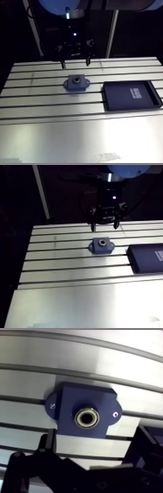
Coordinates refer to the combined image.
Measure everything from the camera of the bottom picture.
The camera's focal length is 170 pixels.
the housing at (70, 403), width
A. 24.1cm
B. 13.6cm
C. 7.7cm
C
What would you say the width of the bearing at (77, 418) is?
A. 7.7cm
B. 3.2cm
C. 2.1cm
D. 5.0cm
B
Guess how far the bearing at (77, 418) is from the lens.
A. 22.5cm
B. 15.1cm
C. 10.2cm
A
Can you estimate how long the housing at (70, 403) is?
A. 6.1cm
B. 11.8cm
B
